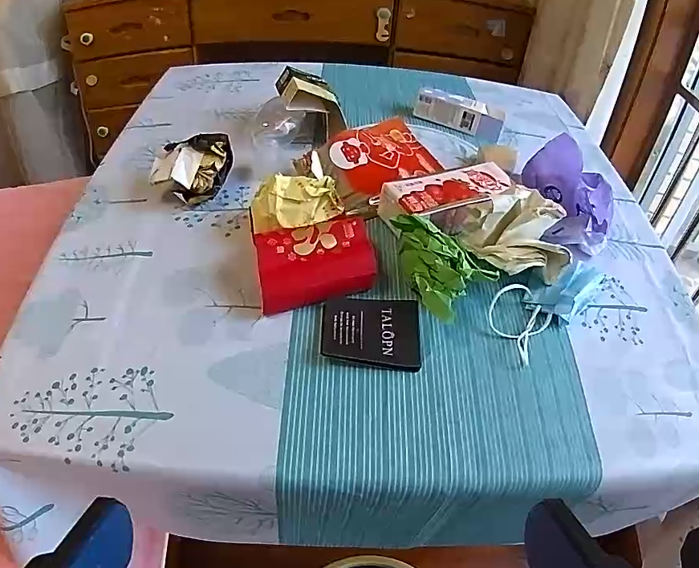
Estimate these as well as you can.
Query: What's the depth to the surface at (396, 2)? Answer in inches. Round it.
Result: 41 inches from the camera.
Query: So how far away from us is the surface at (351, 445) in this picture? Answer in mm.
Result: Maybe 305 millimetres.
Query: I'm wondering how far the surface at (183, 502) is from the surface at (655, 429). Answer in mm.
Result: roughly 367 millimetres
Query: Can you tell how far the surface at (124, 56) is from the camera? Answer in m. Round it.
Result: 1.10 metres from the camera.
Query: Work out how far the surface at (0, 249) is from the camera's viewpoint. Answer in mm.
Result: Approximately 603 millimetres.
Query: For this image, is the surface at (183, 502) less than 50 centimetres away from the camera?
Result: yes
